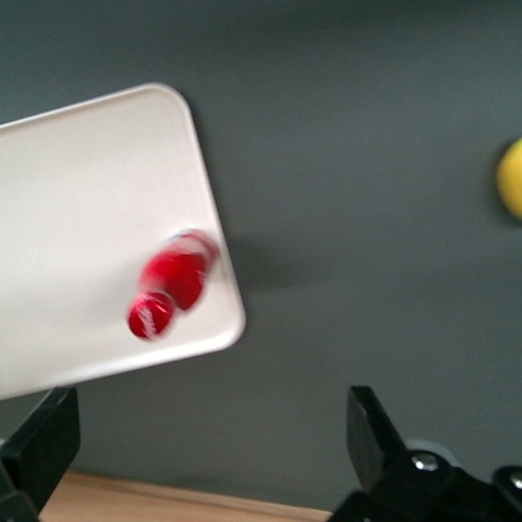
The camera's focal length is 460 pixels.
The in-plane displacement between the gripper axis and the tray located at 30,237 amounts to 20 cm left and 2 cm up.
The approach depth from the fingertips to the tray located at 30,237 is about 30 cm.
